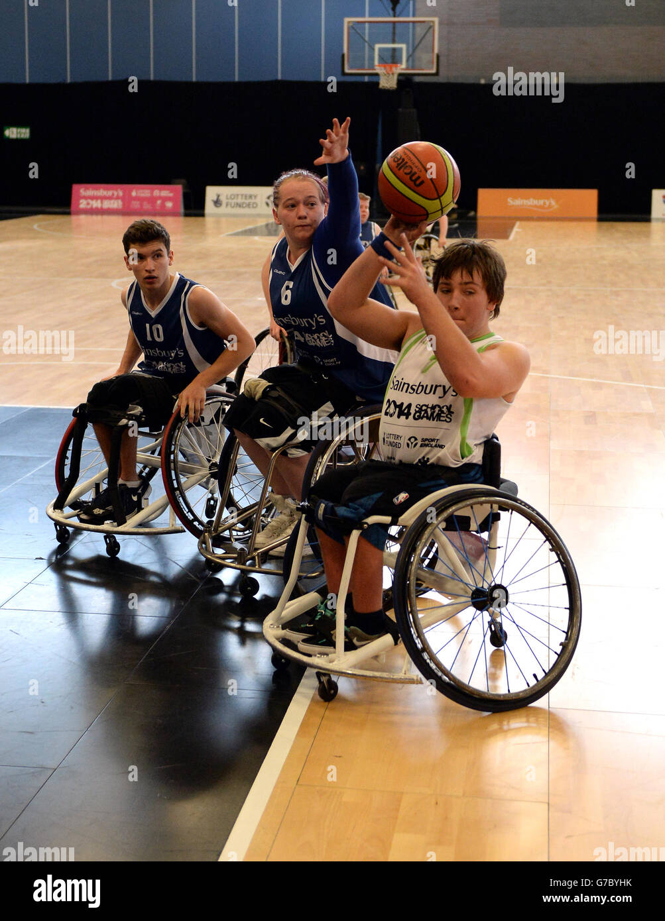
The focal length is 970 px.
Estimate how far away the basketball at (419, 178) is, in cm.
264.1
